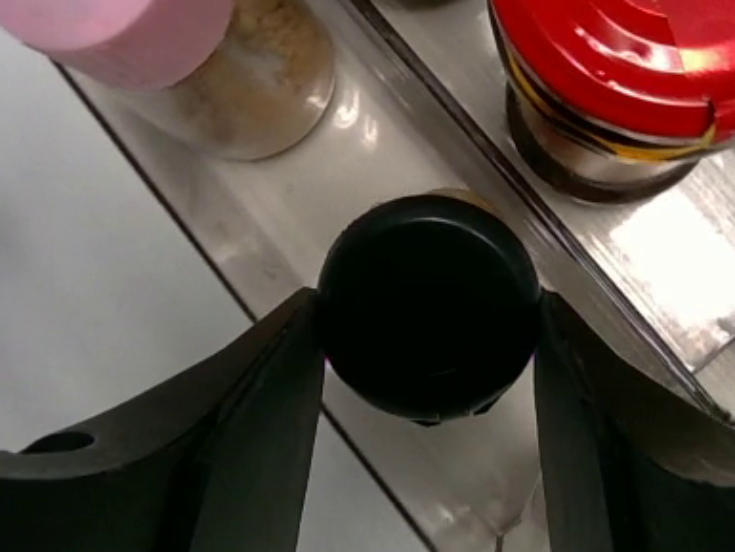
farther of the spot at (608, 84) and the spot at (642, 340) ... the spot at (642, 340)
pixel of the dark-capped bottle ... (428, 298)
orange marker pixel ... no orange marker in this image
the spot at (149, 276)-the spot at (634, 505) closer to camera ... the spot at (634, 505)
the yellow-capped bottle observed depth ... no yellow-capped bottle in view
